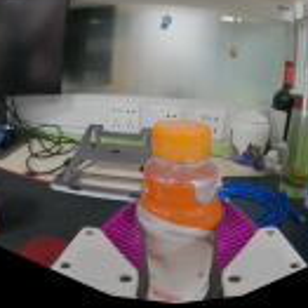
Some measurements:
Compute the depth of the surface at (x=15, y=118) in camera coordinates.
54.4 cm
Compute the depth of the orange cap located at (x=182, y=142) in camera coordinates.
9.5 cm
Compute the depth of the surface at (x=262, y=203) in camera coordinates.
34.9 cm
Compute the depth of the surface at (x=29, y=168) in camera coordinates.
41.8 cm
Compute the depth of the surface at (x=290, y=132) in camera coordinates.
41.1 cm
